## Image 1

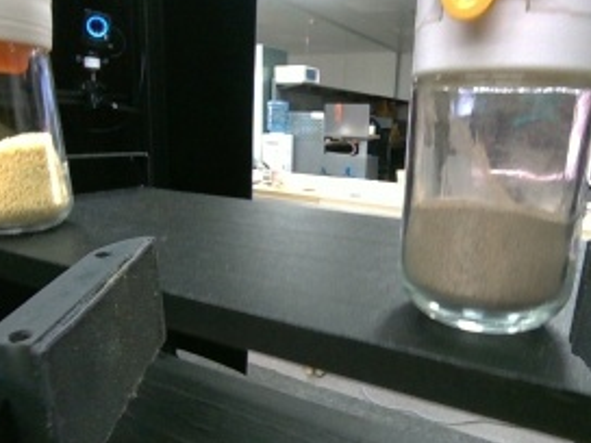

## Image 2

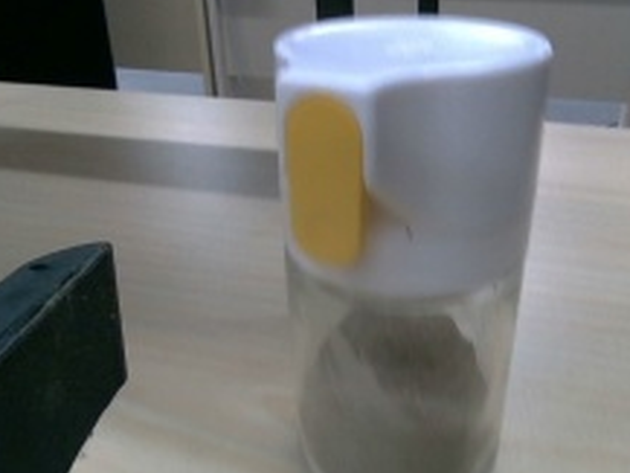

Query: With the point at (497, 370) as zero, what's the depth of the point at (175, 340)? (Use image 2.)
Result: approximately 8.3 cm
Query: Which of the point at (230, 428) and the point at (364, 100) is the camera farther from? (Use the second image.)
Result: the point at (230, 428)
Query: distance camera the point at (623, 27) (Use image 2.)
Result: approximately 128.9 cm
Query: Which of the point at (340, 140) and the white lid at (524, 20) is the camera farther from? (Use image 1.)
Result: the point at (340, 140)
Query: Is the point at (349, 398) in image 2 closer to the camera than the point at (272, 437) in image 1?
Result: yes
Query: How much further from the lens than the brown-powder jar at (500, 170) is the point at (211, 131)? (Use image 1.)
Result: approximately 140.0 cm
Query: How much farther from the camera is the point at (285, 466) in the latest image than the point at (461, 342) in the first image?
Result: 6.1 cm
